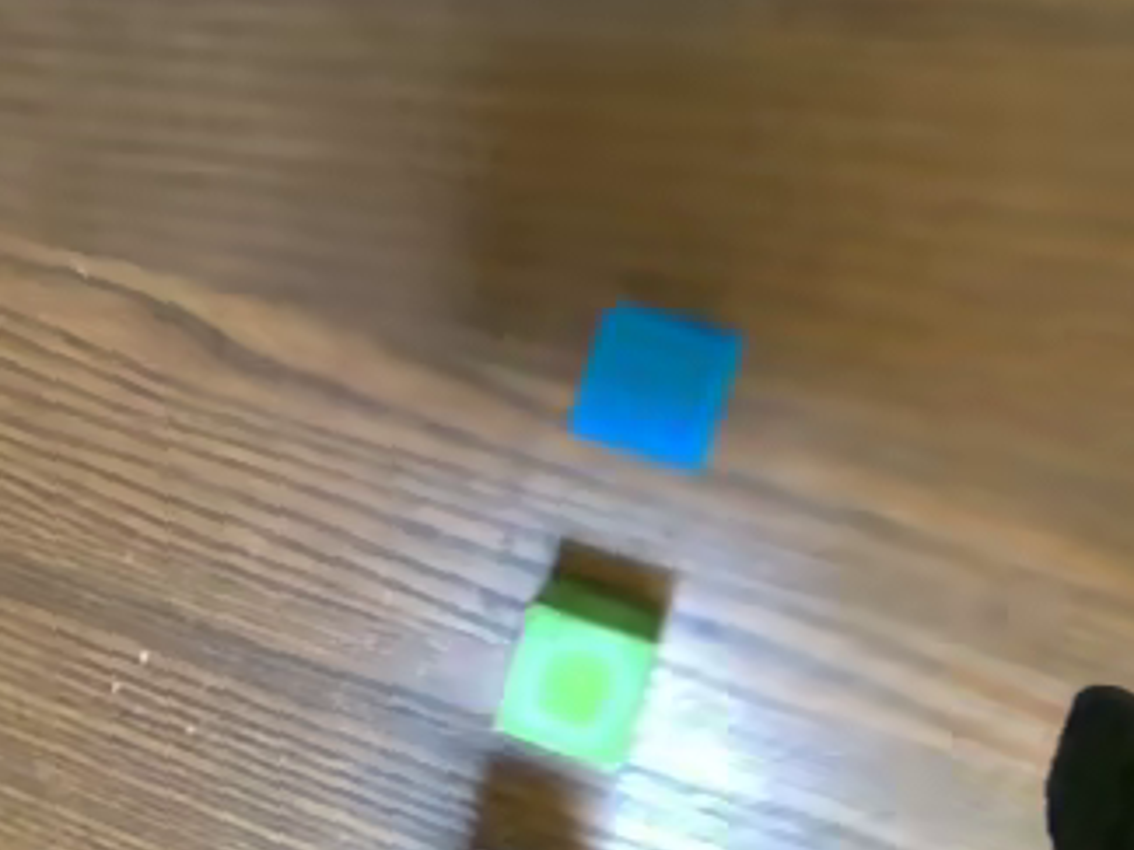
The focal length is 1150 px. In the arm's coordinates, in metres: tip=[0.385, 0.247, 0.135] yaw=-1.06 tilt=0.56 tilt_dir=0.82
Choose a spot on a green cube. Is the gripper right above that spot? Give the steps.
Green cube: at (586, 655)
Where the gripper would land: (634, 560)
Error right in the picture ≈ -0.007 m
Error up in the picture ≈ -0.017 m
Picture right, in the arm's axes = (cos(yaw), sin(yaw)) = (cos(-1.06), sin(-1.06)) = (0.489, -0.872)
Picture up, in the arm's axes = (-sin(yaw), cos(yaw)) = (0.872, 0.489)
Move = error right × picture right + error up × picture up = -0.007 × (0.489, -0.872) + (-0.017) × (0.872, 0.489) = (-0.018, -0.002) m
Target = tip + move = (0.385, 0.247) + (-0.018, -0.002) = (0.367, 0.245) m
Distance to move = √((-0.018)² + (-0.002)²) = 0.018 m
Lined up (within 0.02 m)? 0.018 < 0.02, so yes
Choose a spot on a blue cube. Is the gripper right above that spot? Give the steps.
Blue cube: at (663, 358)
Where the gripper would land: (634, 560)
Error right in the picture ≈ 0.007 m
Error up in the picture ≈ 0.041 m
Picture right, in the arm's axes = (cos(yaw), sin(yaw)) = (cos(-1.06), sin(-1.06)) = (0.489, -0.872)
Picture up, in the arm's axes = (-sin(yaw), cos(yaw)) = (0.872, 0.489)
Move = error right × picture right + error up × picture up = 0.007 × (0.489, -0.872) + 0.041 × (0.872, 0.489) = (0.039, 0.014) m
Target = tip + move = (0.385, 0.247) + (0.039, 0.014) = (0.424, 0.261) m
Distance to move = √(0.039² + 0.014²) = 0.041 m
Lined up (within 0.02 m)? 0.041 ≥ 0.02, so no
